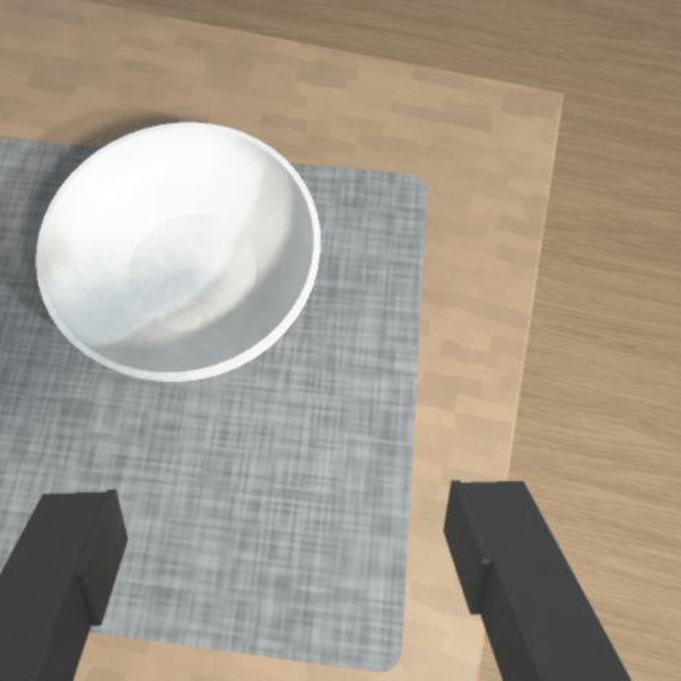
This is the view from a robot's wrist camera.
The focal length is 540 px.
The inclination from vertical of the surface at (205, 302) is 90 deg.
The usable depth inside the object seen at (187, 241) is 3 cm.
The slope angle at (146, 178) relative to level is 41 deg.
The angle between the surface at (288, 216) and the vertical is 45 deg.
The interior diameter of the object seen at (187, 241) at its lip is 13 cm.
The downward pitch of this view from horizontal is 72 deg.
